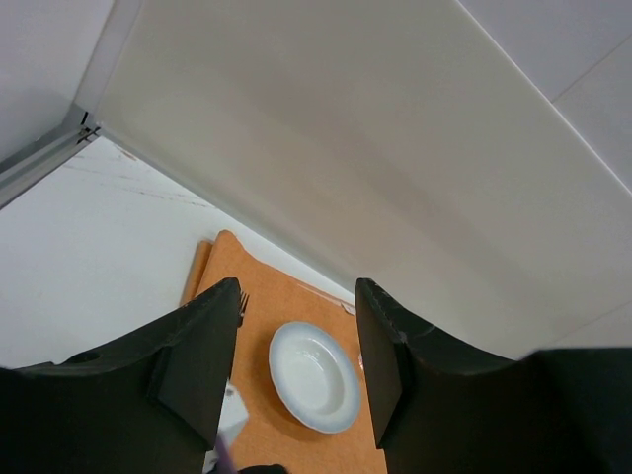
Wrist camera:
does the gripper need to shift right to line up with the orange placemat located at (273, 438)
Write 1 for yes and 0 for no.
0
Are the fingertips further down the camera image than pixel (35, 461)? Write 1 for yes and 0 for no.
0.
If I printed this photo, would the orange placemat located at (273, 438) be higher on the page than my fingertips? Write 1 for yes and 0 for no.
0.
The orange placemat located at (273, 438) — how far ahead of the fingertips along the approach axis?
Along the gripper's pointing direction, the orange placemat located at (273, 438) lies ahead of the fingertips by 0.038 meters.
